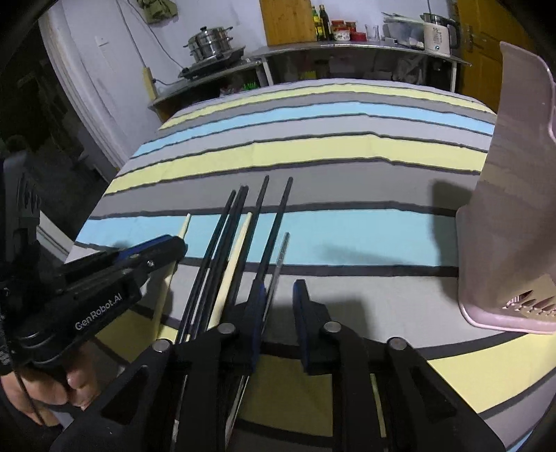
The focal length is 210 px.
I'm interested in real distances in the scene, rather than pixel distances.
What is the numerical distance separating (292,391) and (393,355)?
6.4 centimetres

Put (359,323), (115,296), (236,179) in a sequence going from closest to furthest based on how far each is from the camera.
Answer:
(115,296) → (359,323) → (236,179)

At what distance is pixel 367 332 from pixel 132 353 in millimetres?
172

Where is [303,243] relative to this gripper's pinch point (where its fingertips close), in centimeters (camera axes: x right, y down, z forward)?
(1.7, -2.9, 1.5)

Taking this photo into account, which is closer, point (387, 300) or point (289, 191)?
point (387, 300)

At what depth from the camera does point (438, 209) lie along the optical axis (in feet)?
0.43

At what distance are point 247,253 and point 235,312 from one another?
0.07 metres

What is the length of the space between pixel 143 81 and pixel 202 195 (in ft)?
4.24

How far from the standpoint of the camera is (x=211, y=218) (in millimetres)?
182

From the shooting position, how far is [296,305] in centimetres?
10.1

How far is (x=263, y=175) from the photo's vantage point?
19.7cm

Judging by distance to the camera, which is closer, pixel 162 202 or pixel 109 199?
pixel 162 202

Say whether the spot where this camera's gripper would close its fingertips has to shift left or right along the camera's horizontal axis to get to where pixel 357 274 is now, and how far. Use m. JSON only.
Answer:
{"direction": "right", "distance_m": 0.049}

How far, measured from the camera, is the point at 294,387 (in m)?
0.09

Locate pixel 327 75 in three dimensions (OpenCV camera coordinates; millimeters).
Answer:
(323, -990, 1048)

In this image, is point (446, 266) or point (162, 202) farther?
point (162, 202)

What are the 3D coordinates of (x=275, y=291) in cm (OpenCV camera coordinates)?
(0.0, 3.6, 13.0)

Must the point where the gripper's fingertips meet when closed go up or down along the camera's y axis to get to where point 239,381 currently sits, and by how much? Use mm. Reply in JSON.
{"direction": "down", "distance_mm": 49}

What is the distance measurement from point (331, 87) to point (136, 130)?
1166 millimetres

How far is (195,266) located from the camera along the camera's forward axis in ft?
0.51

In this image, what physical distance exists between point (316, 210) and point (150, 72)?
1420mm

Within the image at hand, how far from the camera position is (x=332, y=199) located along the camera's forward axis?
16.0cm

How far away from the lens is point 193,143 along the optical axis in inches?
11.33

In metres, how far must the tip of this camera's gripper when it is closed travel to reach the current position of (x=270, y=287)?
0.006

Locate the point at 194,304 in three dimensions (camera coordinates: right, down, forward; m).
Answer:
(-0.057, 0.050, 0.137)

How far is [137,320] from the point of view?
13.9 cm

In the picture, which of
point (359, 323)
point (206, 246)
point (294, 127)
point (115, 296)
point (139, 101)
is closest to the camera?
point (115, 296)
